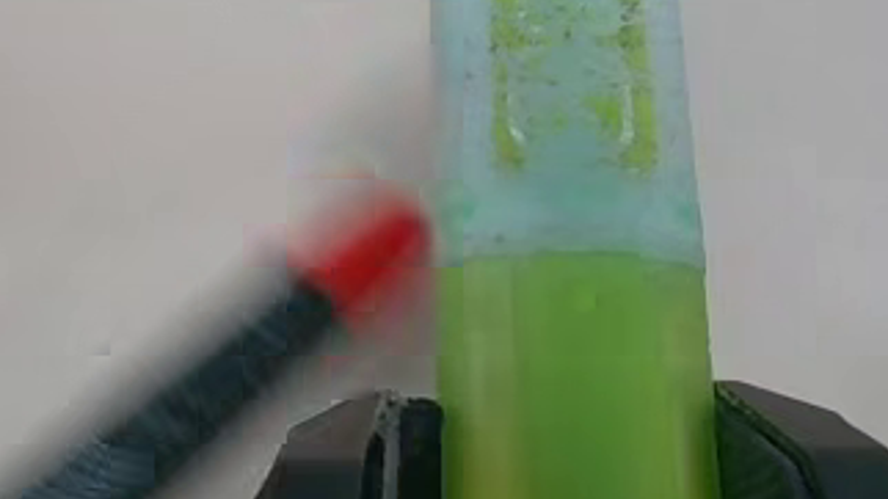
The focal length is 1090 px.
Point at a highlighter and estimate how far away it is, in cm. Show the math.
Position in the image: (574, 230)
Edge pixels: (439, 156), (689, 147)
Span in the image = sqrt((689 - 439)**2 + (156 - 147)**2) = 250 px
Actual span ~ 2.3 cm
Depth = focal length * actual span / span in the image = 1090 * 2.3 / 250 = 10.0 cm
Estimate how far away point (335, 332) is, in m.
0.194
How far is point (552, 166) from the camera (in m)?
0.098
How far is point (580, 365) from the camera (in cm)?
9.1
